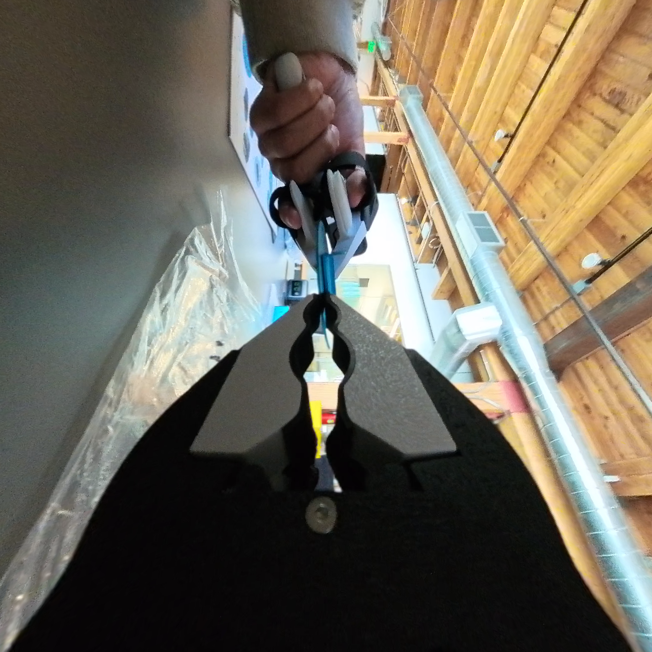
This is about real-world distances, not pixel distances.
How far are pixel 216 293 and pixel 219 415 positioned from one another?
190 millimetres

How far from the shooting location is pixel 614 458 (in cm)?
239.6

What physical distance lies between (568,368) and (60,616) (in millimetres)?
3806

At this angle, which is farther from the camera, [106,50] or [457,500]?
[106,50]

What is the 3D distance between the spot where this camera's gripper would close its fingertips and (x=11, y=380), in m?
0.121

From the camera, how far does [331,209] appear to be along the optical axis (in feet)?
0.765

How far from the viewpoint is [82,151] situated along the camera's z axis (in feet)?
0.341

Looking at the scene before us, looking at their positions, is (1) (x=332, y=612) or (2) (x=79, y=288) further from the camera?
(2) (x=79, y=288)

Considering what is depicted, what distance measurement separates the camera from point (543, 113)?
2932mm

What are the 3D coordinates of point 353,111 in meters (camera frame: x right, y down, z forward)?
(0.023, -0.184, 0.235)

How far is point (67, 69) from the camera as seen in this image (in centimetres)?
9.7

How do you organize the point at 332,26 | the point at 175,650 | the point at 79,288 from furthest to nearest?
the point at 332,26
the point at 79,288
the point at 175,650

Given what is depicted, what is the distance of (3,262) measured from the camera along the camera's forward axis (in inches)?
3.09

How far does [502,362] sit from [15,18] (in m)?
3.622

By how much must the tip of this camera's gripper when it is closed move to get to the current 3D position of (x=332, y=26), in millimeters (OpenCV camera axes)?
(6, -209, 53)

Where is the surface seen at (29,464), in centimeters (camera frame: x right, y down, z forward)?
(-9.4, 4.4, 8.6)

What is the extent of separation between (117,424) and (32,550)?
46 mm

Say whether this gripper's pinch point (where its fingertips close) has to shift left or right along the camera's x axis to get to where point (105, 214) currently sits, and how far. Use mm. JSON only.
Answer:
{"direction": "left", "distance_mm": 92}

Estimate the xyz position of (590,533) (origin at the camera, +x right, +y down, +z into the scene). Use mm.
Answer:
(1891, 1483, 1954)

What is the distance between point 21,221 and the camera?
83 millimetres

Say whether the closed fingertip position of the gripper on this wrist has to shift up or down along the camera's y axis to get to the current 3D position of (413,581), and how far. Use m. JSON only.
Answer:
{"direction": "down", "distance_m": 0.054}

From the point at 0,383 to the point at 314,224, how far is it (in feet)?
0.664

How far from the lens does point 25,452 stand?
3.36 inches

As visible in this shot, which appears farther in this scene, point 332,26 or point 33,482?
point 332,26

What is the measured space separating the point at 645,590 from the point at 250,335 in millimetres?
2954

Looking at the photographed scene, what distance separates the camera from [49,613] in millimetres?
42

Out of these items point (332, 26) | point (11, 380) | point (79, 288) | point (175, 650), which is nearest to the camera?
point (175, 650)
